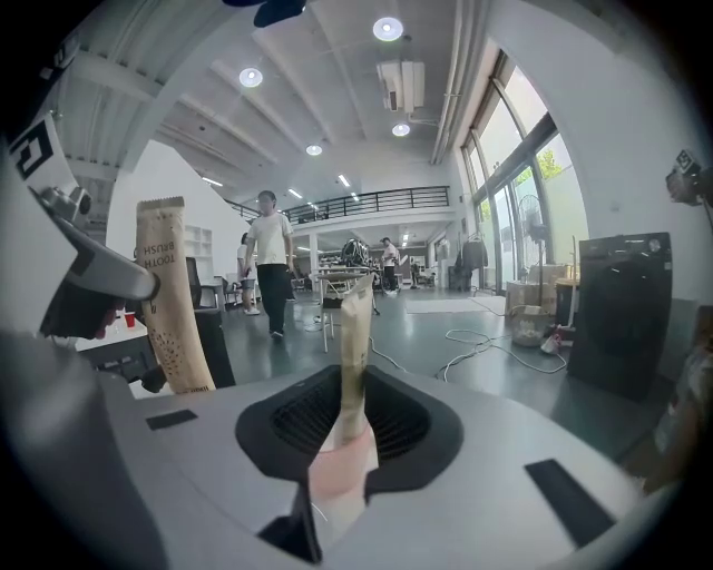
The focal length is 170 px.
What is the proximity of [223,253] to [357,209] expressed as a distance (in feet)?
14.717

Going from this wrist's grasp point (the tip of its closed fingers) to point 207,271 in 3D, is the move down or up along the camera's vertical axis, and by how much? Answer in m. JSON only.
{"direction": "up", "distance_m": 0.323}

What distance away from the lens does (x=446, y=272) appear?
5136mm

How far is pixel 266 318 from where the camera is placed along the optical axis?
2631 mm

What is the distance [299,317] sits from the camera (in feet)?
8.723

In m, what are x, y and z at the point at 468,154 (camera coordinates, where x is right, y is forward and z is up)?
(3.216, 3.542, 3.670)

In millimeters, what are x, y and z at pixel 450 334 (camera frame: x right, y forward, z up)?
(1001, 1590, -541)

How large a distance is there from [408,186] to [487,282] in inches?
156.17

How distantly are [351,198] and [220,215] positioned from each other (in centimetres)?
440.2

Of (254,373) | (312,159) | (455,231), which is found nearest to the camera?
(254,373)

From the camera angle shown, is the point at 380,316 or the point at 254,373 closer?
the point at 254,373

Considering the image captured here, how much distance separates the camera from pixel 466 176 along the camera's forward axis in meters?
3.767

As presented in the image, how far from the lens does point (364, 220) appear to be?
5.641 meters

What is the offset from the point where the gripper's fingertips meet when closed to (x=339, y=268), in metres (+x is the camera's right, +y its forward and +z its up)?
(-0.169, 1.727, 0.210)

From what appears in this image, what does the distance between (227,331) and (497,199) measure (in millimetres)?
5568

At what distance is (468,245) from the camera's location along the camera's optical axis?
357.3 centimetres

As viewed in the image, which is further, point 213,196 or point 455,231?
point 455,231

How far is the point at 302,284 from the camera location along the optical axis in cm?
674.2

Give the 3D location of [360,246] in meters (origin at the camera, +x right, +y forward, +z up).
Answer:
(0.071, 2.286, 0.505)

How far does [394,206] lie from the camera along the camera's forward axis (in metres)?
5.404

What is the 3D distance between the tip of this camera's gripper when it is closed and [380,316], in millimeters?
2425

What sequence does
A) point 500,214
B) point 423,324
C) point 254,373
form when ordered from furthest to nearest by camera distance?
point 500,214, point 423,324, point 254,373

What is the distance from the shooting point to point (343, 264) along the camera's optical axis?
2.066 meters

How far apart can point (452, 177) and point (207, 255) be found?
22.981ft

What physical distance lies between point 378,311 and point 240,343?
205.8 centimetres

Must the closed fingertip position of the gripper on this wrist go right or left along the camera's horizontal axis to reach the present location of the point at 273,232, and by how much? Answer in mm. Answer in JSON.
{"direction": "left", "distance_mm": 929}

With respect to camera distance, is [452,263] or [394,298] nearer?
[394,298]
